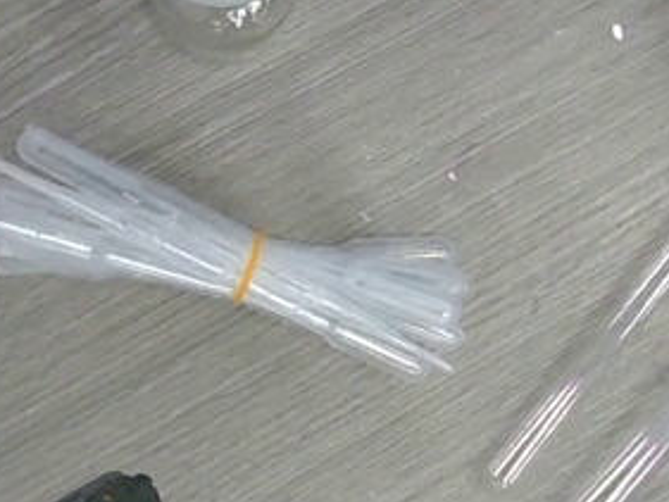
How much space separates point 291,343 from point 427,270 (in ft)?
0.188

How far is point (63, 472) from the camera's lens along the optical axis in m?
0.334

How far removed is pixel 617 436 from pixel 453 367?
0.238ft

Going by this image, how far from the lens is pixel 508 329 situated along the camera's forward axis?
345mm

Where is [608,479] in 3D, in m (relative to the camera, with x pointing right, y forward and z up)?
(0.108, 0.352, -0.089)

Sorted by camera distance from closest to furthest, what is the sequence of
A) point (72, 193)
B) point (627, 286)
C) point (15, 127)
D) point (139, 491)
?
point (139, 491) → point (72, 193) → point (15, 127) → point (627, 286)

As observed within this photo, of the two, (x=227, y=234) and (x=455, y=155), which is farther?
(x=455, y=155)

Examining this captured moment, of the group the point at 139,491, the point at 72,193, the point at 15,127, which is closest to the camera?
the point at 139,491

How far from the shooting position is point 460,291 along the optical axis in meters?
0.317

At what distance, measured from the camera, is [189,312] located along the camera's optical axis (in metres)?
0.335

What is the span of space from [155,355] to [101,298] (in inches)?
1.05

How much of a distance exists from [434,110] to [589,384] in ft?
0.387

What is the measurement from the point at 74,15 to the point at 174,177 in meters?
0.059

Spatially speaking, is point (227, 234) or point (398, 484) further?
point (398, 484)

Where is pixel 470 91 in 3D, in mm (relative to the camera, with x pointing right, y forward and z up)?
(49, 340, 56)

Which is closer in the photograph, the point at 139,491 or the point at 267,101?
the point at 139,491

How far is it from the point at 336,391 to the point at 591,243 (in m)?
0.110

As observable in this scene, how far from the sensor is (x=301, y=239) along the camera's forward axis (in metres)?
0.337

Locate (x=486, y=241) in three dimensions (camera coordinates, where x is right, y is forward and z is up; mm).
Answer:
(56, 343, 3)

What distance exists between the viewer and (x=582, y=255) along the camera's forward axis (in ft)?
1.137

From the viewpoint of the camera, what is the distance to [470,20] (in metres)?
0.339

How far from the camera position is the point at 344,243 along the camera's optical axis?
0.332 metres

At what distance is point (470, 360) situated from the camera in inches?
13.57
